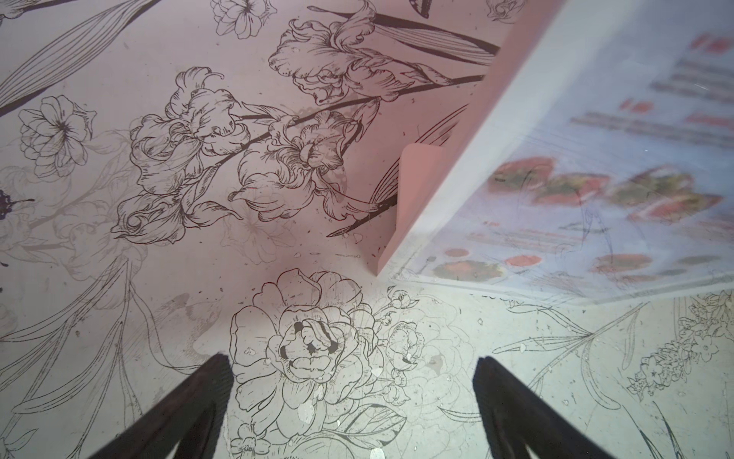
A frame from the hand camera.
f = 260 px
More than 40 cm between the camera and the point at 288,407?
No.
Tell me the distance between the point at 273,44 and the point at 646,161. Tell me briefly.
About 25.2 cm apart.
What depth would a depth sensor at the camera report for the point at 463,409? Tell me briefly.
18.6 cm.
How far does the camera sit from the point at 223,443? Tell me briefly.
17.2 cm, roughly.
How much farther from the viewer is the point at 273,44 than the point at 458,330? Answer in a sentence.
That's about 2.9 cm.
